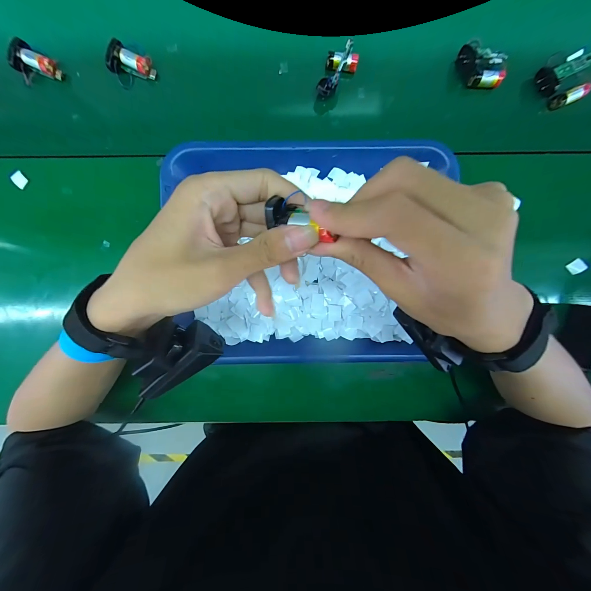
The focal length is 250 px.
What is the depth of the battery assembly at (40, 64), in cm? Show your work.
Edge pixels: (8, 44), (64, 81)
True size ≈ 8.0 cm
Size in the image = √((64 − 8)² + (81 − 44)²) = 67 px
Distance from the camera = focal length × true size / size in the image = 250 × 8.0 / 67 = 29.9 cm
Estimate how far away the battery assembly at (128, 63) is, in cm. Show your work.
Edge pixels: (105, 52), (157, 80)
True size ≈ 7.0 cm
Size in the image = √((157 − 105)² + (80 − 52)²) = 59 px
Distance from the camera = focal length × true size / size in the image = 250 × 7.0 / 59 = 29.7 cm
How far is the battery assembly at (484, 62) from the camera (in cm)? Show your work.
Edge pixels: (454, 65), (506, 65)
True size ≈ 6.1 cm
Size in the image = 506 − 454 = 52 px
Distance from the camera = focal length × true size / size in the image = 250 × 6.1 / 52 = 29.3 cm
